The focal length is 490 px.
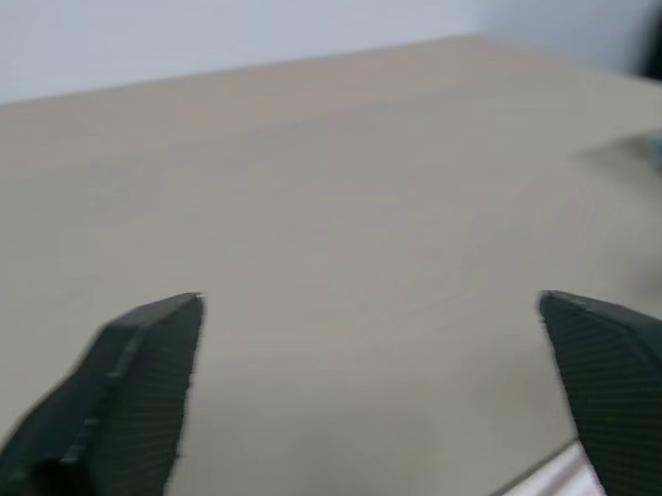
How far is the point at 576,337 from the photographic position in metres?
0.087

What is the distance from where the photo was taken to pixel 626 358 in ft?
0.238

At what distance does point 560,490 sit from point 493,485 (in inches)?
0.93

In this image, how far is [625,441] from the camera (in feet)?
0.237

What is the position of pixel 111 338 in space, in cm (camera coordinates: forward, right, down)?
(7.2, -3.2, 1.3)

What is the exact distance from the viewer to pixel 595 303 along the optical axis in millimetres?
87

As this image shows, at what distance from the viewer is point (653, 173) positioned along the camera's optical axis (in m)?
0.430

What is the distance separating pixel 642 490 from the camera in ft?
0.225

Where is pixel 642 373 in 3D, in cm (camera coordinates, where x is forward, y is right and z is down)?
(6.9, 4.4, 1.8)

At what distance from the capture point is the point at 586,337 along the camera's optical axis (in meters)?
0.084

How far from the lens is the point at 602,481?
3.07 inches

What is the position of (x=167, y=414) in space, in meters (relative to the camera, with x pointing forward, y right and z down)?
(0.079, -0.026, 0.027)

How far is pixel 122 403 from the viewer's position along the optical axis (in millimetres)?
63
